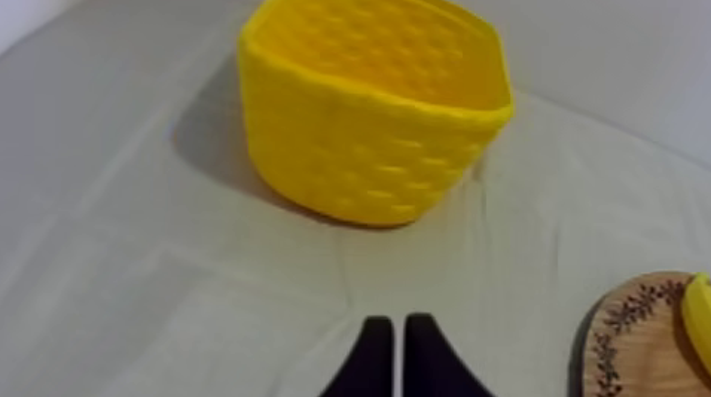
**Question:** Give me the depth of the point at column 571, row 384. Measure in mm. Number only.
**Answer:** 354

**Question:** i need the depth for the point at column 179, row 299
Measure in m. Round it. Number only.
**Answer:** 0.34

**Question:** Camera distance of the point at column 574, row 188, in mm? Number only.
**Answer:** 557

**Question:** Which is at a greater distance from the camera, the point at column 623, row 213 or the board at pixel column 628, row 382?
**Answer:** point at column 623, row 213

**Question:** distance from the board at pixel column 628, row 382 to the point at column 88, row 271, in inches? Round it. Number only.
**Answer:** 15

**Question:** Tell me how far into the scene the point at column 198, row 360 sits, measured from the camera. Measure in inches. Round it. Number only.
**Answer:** 12

